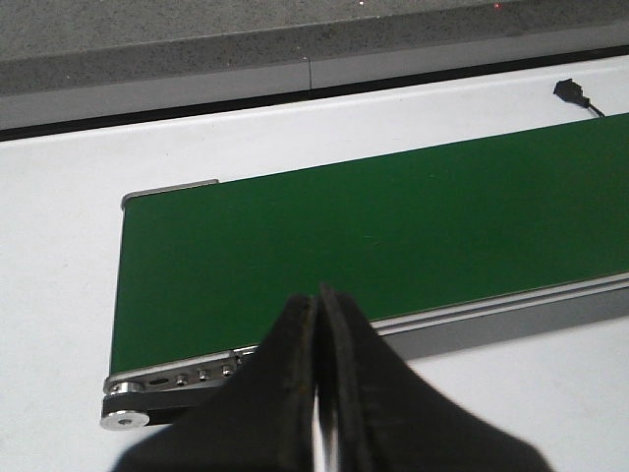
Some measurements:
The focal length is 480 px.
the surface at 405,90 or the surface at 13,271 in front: The surface at 13,271
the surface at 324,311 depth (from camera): 108 millimetres
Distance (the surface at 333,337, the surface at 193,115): 519 millimetres
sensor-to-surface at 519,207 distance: 367 millimetres
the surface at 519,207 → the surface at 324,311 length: 301 millimetres
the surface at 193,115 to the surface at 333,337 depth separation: 477 millimetres
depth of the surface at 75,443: 337 millimetres
